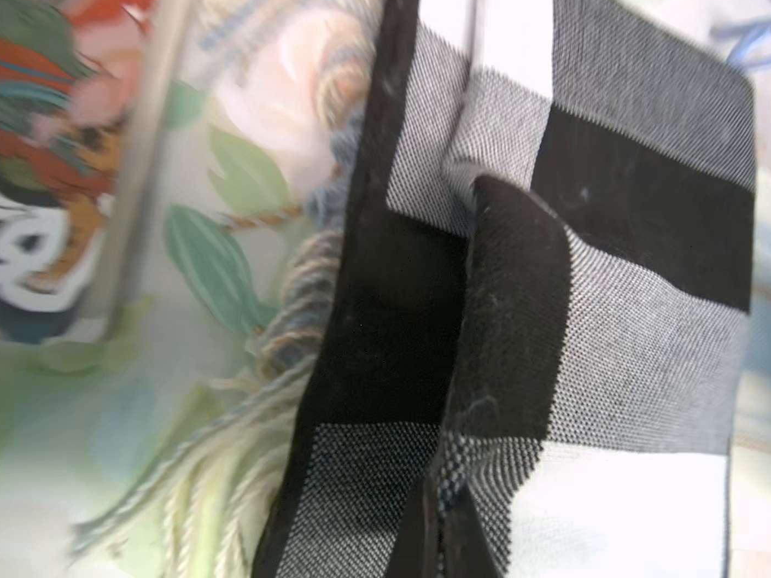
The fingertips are 8.0 centimetres off the bed.
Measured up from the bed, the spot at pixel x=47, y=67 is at 1.6 centimetres.
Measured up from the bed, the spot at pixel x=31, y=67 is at 1.6 centimetres.
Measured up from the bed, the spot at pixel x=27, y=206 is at 1.5 centimetres.
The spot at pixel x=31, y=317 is 1.7 centimetres above the bed.
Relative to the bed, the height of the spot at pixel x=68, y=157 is 1.7 centimetres.
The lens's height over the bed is 16.9 centimetres.
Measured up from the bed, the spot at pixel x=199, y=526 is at 0.0 centimetres.
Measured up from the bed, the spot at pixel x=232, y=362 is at 0.0 centimetres.
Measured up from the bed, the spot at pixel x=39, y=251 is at 1.6 centimetres.
